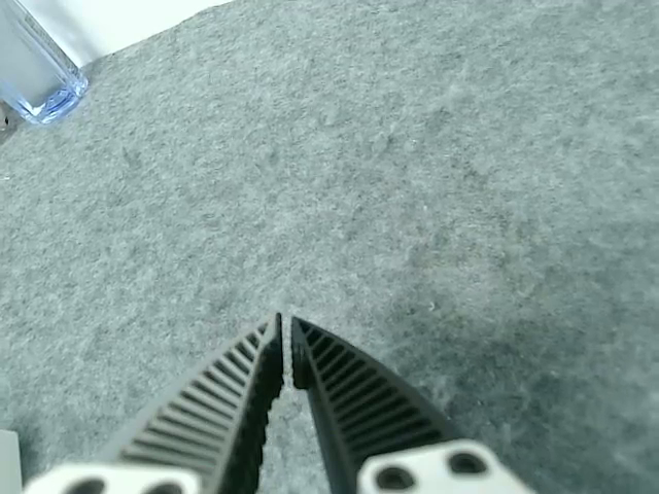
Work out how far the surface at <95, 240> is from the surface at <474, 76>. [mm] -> 240 millimetres
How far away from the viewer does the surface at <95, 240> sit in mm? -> 284 millimetres
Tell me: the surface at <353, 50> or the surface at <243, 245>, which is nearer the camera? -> The surface at <243, 245>
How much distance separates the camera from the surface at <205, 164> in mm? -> 288 millimetres
